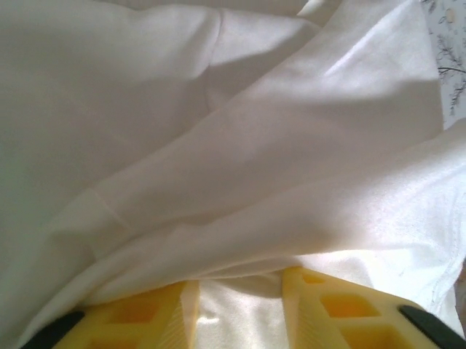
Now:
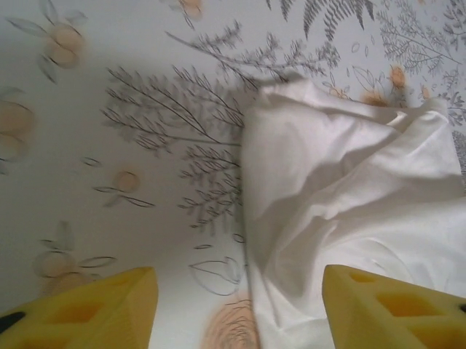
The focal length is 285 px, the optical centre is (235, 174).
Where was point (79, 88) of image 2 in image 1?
out of view
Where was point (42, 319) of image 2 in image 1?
on the gripper
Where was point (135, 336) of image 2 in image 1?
on the gripper
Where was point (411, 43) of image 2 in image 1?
out of view
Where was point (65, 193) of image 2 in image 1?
out of view
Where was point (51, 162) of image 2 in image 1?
out of view
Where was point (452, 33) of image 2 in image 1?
out of view
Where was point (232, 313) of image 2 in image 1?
out of view
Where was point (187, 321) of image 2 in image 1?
out of view
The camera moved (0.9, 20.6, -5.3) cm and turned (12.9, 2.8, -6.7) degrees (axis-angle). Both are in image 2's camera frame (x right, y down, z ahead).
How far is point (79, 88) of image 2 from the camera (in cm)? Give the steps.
In image 1: out of view, so can't triangulate
Depth by eye ≈ 10.5 cm
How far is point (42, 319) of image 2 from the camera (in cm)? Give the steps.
In image 1: it moves with the camera, so can't triangulate
Depth by eye ≈ 6.2 cm
